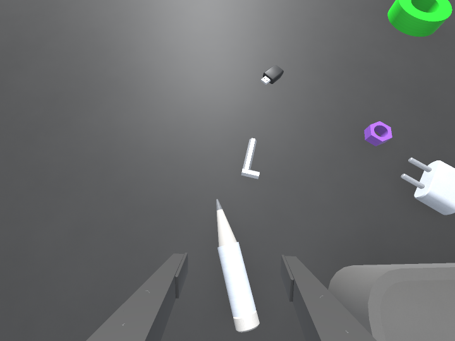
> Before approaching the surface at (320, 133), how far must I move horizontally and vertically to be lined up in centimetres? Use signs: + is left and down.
[-8, -6]
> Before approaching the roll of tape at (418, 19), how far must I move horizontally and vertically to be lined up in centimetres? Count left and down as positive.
[-21, -19]
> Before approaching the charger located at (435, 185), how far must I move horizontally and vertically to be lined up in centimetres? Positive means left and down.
[-17, -1]
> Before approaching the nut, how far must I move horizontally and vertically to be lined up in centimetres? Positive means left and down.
[-14, -6]
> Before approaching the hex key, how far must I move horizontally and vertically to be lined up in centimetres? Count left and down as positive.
[-1, -3]
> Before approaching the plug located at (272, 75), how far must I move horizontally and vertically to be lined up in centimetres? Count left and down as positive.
[-4, -12]
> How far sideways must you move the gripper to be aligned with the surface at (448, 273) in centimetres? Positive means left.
-12
